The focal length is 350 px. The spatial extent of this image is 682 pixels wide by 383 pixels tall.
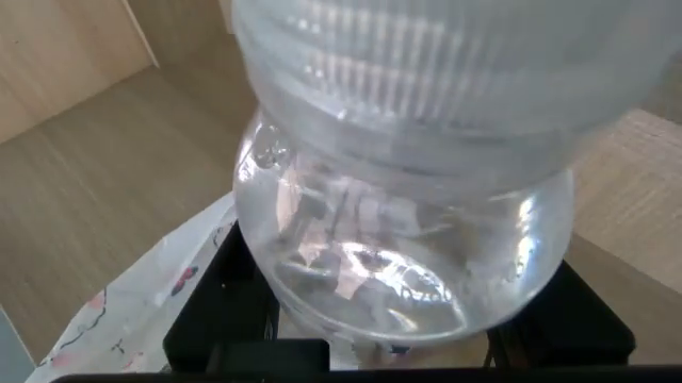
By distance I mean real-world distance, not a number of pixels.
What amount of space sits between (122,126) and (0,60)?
6.17 inches

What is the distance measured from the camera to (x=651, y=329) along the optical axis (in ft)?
0.978

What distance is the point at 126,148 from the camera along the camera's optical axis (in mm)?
447

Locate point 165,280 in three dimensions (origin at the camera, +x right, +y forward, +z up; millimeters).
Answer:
(-149, 293, -79)

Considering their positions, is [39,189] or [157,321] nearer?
[157,321]

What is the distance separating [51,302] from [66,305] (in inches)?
0.63

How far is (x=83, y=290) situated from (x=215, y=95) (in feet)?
0.974

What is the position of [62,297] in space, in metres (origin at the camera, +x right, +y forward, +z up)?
(-0.274, 0.337, -0.108)

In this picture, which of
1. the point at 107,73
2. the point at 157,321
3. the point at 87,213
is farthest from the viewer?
the point at 107,73

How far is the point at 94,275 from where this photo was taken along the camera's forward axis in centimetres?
35.0

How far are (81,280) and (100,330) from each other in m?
0.117

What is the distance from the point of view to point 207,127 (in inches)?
18.37

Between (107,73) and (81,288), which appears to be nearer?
(81,288)

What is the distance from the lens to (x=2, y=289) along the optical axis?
0.342 m

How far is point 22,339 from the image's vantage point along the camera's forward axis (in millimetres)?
315

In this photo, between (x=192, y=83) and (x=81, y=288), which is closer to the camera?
(x=81, y=288)

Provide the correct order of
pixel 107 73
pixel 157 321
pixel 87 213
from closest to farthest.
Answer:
pixel 157 321 → pixel 87 213 → pixel 107 73

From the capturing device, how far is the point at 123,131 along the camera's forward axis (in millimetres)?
464

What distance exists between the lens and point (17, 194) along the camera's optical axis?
407 millimetres

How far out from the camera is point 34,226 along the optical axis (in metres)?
0.383

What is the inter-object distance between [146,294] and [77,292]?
4.58 inches

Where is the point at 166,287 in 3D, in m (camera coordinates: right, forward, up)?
(-0.149, 0.294, -0.085)

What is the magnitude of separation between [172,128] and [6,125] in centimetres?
23.2
